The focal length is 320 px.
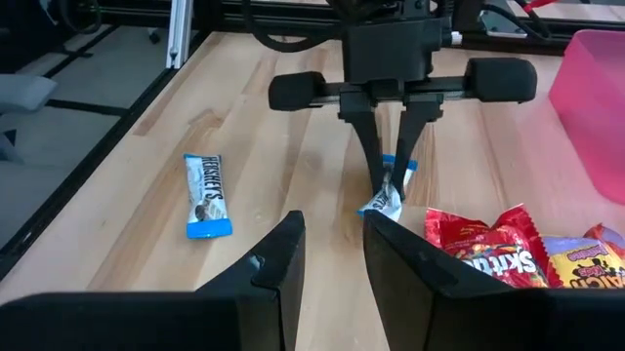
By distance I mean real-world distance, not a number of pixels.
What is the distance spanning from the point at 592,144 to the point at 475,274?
0.31m

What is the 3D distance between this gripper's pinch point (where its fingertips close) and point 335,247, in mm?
139

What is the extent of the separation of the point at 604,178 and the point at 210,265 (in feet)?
1.09

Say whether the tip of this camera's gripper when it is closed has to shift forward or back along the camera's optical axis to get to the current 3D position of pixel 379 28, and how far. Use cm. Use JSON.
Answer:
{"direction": "forward", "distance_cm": 8.2}

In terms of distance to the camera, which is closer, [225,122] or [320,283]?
[320,283]

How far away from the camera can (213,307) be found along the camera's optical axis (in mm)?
33

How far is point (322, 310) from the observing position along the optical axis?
21.2cm

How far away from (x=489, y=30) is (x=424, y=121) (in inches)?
11.38

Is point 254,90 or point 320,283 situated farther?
point 254,90

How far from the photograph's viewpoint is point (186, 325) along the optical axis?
34 millimetres

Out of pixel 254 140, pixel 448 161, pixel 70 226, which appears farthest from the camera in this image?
pixel 254 140

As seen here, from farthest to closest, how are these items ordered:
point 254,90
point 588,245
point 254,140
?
1. point 254,90
2. point 254,140
3. point 588,245

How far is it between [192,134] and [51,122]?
5.472 feet

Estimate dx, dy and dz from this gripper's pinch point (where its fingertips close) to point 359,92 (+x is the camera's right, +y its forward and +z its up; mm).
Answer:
(26, 128, 80)

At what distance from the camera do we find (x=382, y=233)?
3.40 inches

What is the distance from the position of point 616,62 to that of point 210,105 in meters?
0.46

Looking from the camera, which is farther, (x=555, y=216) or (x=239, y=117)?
(x=239, y=117)

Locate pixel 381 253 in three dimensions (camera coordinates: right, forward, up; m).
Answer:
(0.020, 0.087, -0.022)

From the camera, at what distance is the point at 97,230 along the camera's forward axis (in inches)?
10.01

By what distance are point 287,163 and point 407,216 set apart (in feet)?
0.39

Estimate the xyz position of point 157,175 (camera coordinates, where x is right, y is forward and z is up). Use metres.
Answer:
(-0.141, 0.292, -0.001)

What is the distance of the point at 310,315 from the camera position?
8.25 inches

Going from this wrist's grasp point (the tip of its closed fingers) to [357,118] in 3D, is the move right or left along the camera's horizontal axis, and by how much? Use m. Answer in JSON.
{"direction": "right", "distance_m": 0.026}

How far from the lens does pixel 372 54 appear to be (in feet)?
0.65

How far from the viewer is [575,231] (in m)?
0.25

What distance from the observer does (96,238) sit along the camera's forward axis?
250mm

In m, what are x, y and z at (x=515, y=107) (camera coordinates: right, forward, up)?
(0.230, 0.352, 0.074)
